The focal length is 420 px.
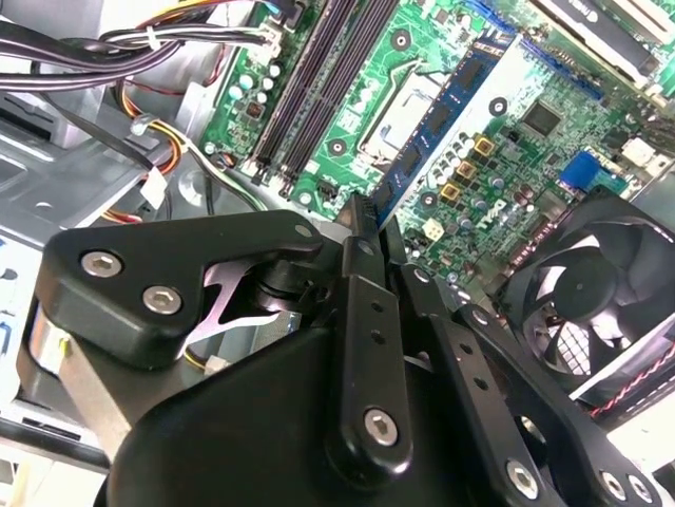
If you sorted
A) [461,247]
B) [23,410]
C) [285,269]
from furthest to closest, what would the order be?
1. [461,247]
2. [23,410]
3. [285,269]

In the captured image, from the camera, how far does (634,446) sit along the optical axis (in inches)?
7.41

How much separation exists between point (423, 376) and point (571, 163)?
25.3cm

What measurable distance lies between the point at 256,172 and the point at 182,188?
2.56 inches

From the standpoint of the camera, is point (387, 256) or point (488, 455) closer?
point (488, 455)

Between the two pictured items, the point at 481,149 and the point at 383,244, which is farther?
the point at 481,149

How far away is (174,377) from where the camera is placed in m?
0.072

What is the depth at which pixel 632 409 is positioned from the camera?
18.3 cm

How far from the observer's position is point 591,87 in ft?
0.801

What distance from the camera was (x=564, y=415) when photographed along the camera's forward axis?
92 mm

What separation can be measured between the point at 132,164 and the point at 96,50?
0.055m

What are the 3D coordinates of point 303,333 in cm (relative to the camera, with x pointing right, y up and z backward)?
(-0.7, -1.7, -8.6)

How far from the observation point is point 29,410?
0.623 feet

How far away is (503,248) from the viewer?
31.8 centimetres

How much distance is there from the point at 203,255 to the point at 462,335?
0.202ft

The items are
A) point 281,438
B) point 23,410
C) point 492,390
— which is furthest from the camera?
point 23,410

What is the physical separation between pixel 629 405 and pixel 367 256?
0.500 feet

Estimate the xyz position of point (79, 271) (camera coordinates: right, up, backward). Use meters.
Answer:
(-0.042, -0.003, -0.068)

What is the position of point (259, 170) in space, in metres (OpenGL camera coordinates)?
(-0.051, 0.054, -0.279)

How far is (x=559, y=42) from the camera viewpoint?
195 mm

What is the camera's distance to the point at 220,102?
0.870 ft

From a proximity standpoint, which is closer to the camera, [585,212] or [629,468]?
[629,468]

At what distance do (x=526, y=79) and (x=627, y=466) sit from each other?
0.235m
